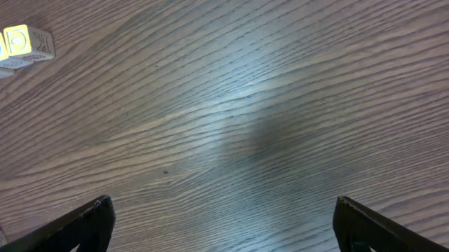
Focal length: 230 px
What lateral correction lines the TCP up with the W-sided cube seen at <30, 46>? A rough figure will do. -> Left by 8 in.
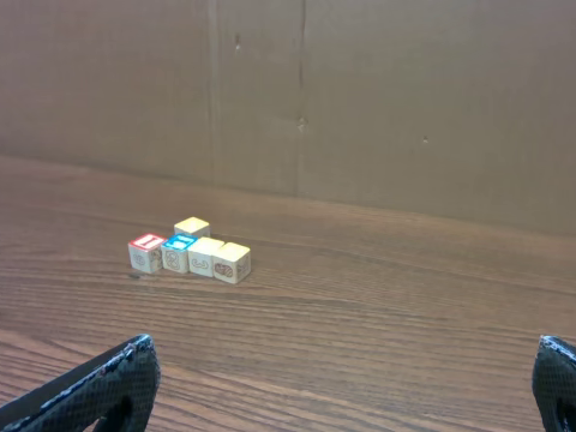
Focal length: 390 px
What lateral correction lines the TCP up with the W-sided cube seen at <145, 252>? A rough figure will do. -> Left by 8 in.
